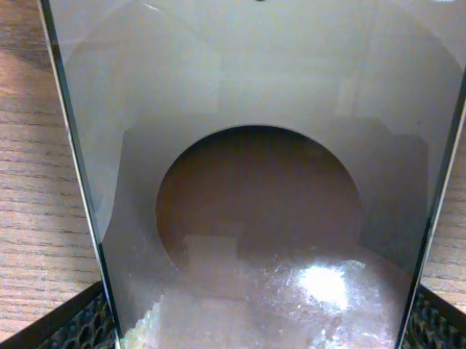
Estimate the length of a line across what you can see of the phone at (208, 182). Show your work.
Actual size ≈ 8.1 cm
Edges: (79, 182), (446, 182)
Size in pixels = 446 - 79 = 367 px
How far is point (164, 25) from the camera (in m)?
0.061
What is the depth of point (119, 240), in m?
0.080
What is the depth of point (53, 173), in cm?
8.1
